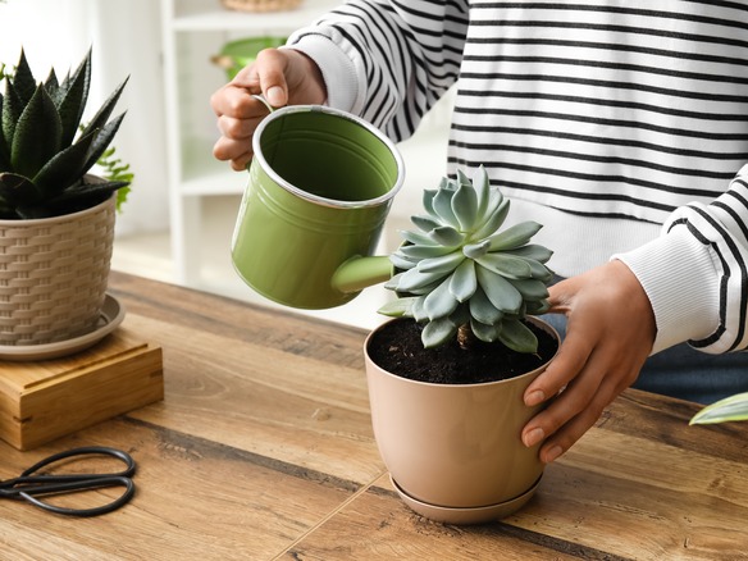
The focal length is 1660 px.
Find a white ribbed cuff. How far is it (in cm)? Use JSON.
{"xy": [678, 286], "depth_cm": 130.9}
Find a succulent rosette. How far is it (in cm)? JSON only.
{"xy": [470, 268], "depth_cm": 117.4}
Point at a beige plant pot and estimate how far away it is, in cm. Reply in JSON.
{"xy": [455, 443], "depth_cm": 123.0}
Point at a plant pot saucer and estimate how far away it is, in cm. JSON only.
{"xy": [466, 511], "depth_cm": 126.4}
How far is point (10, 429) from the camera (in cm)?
138.1
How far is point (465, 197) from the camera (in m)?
1.174
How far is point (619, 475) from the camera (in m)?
1.350
